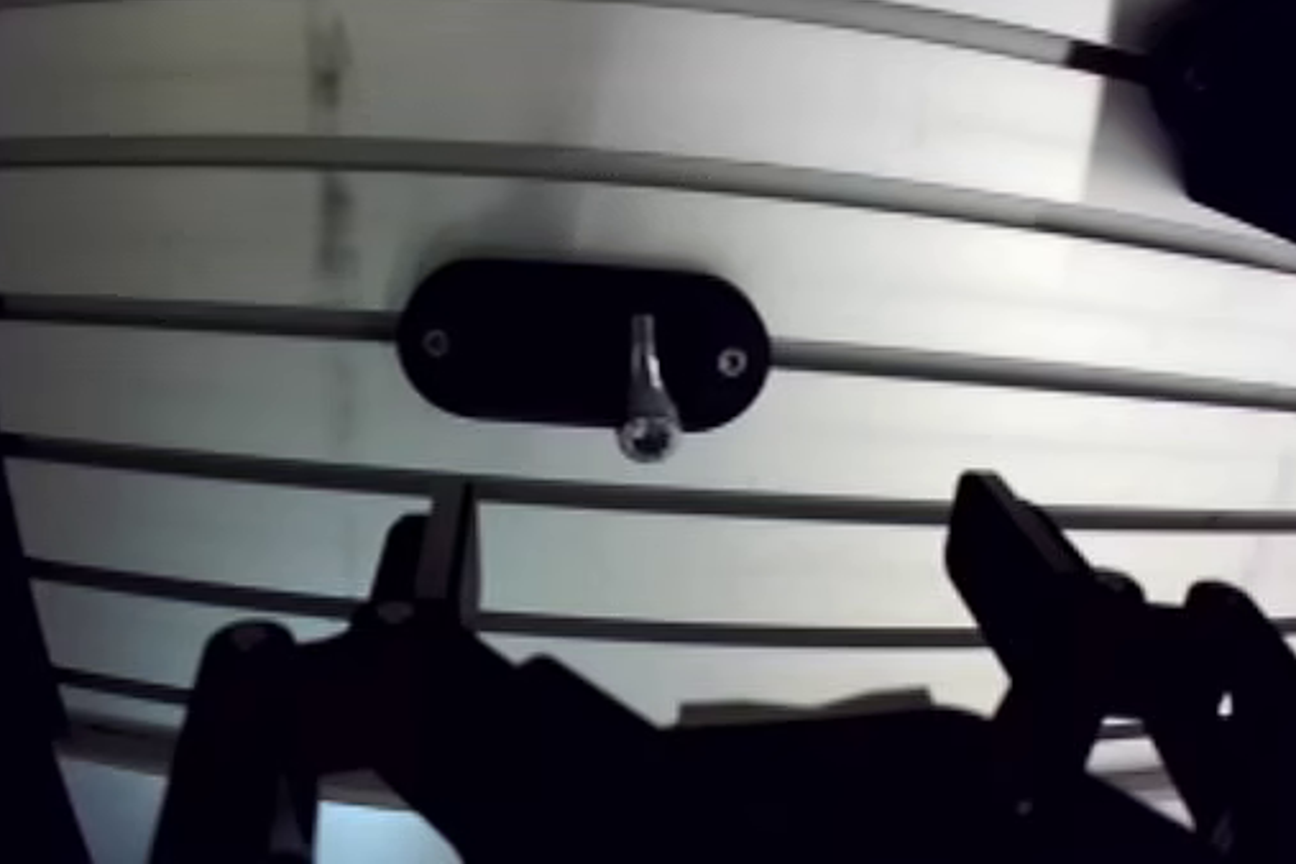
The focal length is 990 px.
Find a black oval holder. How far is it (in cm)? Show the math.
Position in the image: (568, 343)
Edge pixels: (396, 333), (769, 357)
Size in pixels = √((769 − 396)² + (357 − 333)²) = 374 px
Real size ≈ 10.4 cm
Distance from the camera = focal length × real size / size in pixels = 990 × 10.4 / 374 = 27.5 cm
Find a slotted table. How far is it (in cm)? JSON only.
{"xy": [236, 236], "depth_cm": 27.3}
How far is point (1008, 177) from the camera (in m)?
0.26
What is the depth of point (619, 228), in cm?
27.0
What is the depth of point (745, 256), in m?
0.27
